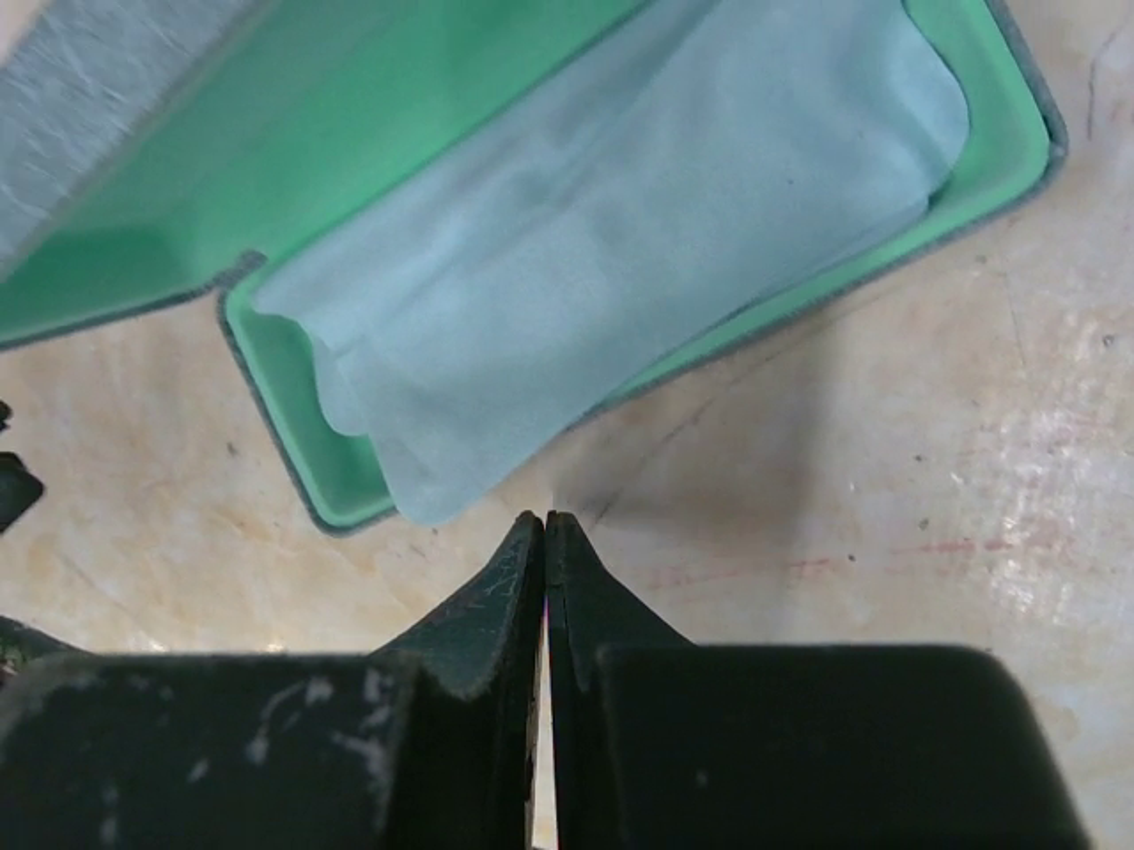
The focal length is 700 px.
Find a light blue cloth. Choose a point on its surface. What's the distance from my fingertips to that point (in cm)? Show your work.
Where the fingertips would meet: at (549, 525), depth ≈ 14.9 cm
Light blue cloth: at (730, 146), depth ≈ 12.8 cm
Ahead = object depth − fingertip depth = 12.8 − 14.9 = -2.1 cm
Right of the fingertips ≈ 3.4 cm
Down from the fingertips ≈ -7.3 cm
Total distance = √(ahead² + right² + down²) = √((-2.1)² + 3.4² + (-7.3)²) = 8.3 cm
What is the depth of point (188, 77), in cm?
7.6
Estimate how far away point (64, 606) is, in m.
0.236
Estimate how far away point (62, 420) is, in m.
0.219
